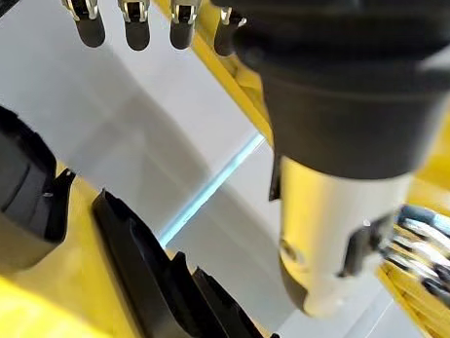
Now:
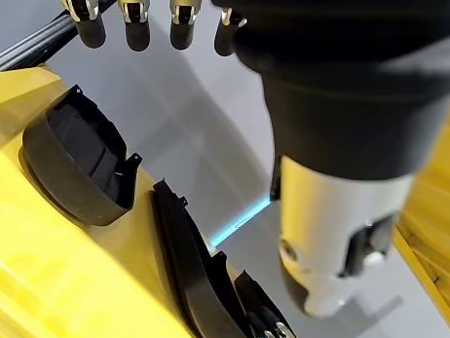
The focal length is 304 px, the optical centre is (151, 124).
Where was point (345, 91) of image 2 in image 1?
on the gripper
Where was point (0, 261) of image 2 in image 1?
out of view
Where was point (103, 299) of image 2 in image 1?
out of view
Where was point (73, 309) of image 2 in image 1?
out of view
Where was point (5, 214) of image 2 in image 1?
out of view
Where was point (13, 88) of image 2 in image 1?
out of view
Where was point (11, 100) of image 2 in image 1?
out of view
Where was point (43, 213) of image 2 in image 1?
out of view
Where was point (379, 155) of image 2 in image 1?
on the gripper
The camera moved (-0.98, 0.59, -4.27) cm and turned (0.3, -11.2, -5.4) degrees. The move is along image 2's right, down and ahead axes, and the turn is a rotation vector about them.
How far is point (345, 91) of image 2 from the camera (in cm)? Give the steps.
In image 1: it moves with the camera, so can't triangulate
Depth ≈ 5.6 cm
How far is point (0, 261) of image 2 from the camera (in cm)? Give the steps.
In image 1: out of view, so can't triangulate
Depth ≈ 18.3 cm
